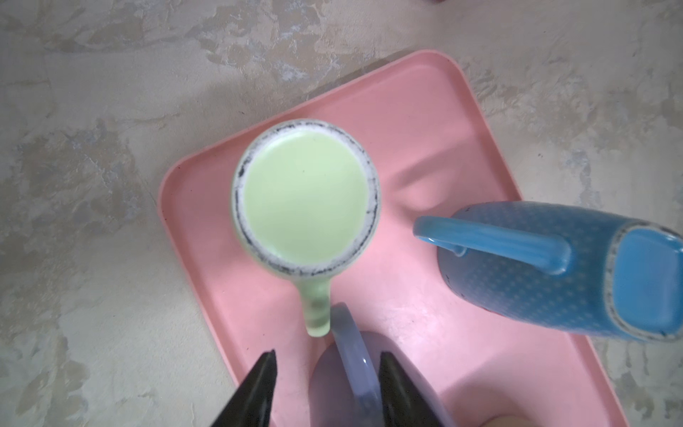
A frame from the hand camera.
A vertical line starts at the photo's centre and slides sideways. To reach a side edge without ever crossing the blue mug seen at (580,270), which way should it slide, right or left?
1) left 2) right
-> 1) left
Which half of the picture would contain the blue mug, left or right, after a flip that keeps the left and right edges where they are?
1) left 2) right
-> 2) right
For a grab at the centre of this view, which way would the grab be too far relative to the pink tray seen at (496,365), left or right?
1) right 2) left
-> 2) left
